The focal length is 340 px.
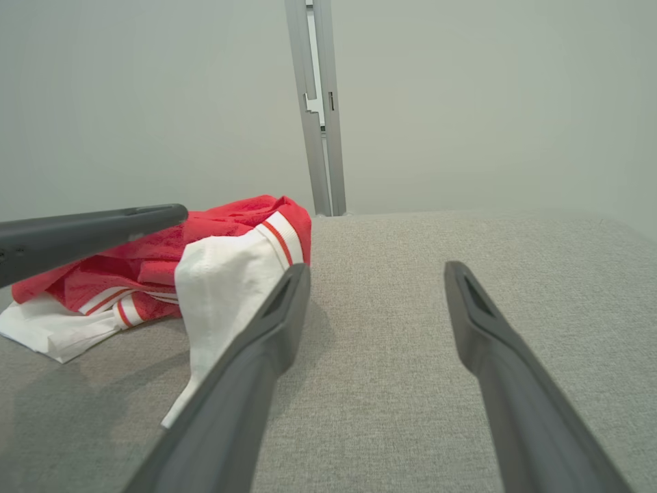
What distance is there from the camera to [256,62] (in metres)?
0.659

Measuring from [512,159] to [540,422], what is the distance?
76.4 centimetres

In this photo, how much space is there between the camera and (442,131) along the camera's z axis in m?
0.683

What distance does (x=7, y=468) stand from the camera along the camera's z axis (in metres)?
0.214

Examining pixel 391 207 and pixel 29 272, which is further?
pixel 391 207

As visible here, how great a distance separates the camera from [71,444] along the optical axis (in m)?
0.222

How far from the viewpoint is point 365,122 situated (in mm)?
696

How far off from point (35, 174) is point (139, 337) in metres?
0.752

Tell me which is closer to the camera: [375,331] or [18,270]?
[18,270]

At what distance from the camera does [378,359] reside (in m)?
0.246

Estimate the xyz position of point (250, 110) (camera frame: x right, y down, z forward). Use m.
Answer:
(-0.157, -0.277, 0.704)

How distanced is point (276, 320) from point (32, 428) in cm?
25.9

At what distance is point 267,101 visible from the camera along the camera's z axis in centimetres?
69.3

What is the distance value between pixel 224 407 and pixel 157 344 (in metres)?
0.256

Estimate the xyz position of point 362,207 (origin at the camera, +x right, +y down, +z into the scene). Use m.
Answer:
(0.081, -0.092, 0.790)

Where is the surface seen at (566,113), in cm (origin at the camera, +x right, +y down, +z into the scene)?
(48.4, -27.2, 63.3)

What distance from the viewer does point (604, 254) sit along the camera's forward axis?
33.5 cm

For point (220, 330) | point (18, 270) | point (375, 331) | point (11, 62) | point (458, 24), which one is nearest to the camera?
point (18, 270)

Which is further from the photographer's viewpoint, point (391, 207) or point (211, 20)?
point (391, 207)

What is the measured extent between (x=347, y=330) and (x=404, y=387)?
67mm

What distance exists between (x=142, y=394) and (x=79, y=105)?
721mm

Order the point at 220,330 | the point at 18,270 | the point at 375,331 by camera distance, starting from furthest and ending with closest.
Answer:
the point at 375,331, the point at 220,330, the point at 18,270

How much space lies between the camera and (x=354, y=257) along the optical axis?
36.9cm
